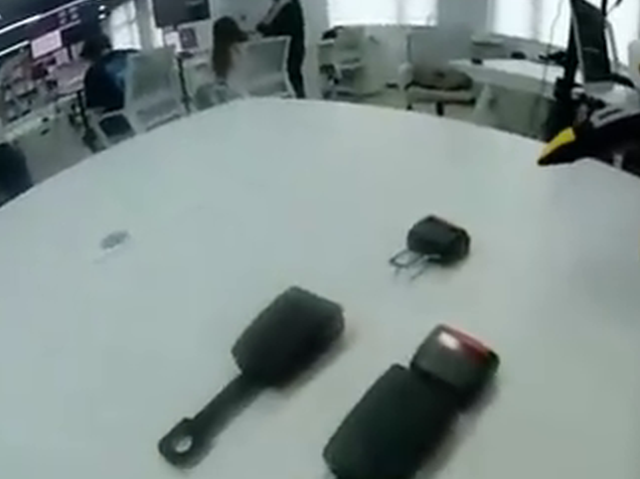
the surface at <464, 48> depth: 362 centimeters
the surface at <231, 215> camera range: 48 centimeters
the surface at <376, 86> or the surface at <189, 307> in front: the surface at <189, 307>
